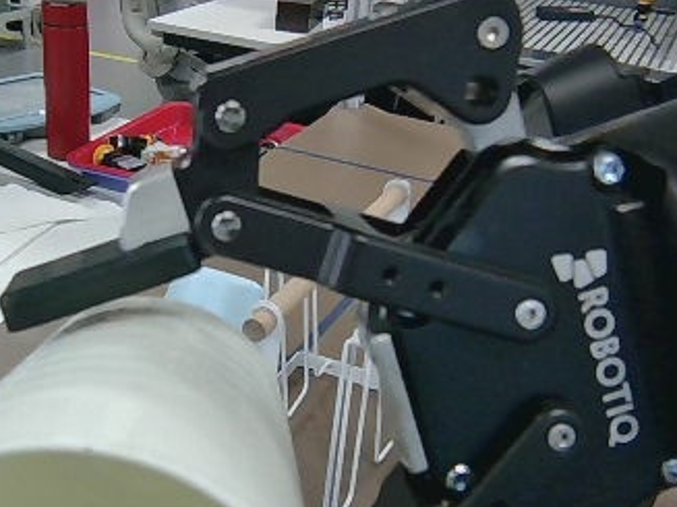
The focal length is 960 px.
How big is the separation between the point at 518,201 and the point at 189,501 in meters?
0.093

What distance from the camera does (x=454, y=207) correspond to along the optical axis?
183 millimetres

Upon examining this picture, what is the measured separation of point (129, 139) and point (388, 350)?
1.218 m

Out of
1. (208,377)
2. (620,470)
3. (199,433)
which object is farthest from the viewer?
(620,470)

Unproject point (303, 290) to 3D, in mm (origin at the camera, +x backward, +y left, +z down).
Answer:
(-541, 20, 21)

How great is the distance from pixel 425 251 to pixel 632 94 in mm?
66

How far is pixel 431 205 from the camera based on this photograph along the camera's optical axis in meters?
0.190

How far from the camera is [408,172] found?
124.7cm

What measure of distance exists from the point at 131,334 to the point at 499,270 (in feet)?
0.225

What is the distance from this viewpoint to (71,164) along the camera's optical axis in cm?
127.1

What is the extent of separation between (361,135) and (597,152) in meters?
1.187

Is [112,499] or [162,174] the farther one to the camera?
[112,499]

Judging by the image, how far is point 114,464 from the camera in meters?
0.209

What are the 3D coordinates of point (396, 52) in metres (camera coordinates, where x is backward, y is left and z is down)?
(-0.170, -0.010, -0.035)

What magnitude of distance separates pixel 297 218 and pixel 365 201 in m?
0.980

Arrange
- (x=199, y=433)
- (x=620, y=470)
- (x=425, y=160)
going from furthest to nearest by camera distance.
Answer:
(x=425, y=160) > (x=620, y=470) > (x=199, y=433)

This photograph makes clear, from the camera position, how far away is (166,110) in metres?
1.504

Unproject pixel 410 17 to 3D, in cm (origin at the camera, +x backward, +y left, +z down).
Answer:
(-16.8, -1.2, -4.1)

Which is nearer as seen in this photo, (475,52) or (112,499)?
(475,52)

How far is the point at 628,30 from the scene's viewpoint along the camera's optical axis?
213.0 centimetres

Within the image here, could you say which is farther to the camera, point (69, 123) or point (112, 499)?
point (69, 123)

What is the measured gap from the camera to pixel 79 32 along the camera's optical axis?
4.242ft

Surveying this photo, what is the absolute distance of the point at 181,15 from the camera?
2333 mm
